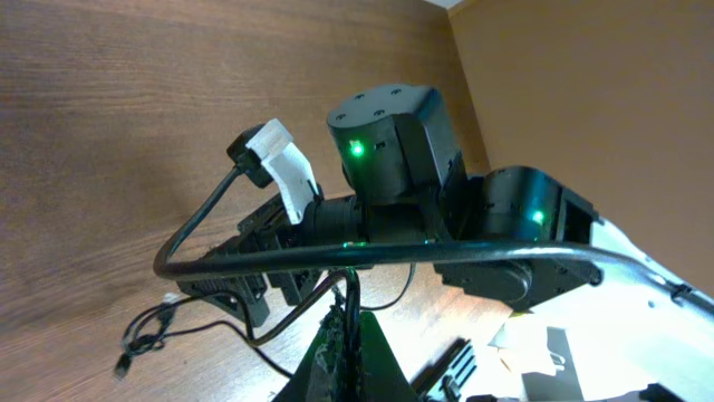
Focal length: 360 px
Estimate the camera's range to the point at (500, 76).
approximately 89.9 centimetres
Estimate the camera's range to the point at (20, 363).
approximately 27.9 centimetres
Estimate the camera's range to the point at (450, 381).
approximately 61.7 centimetres
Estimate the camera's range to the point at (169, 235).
approximately 37.1 centimetres
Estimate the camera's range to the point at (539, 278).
approximately 21.0 centimetres
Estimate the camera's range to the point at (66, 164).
approximately 32.0 centimetres
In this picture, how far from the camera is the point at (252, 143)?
approximately 25.9 centimetres
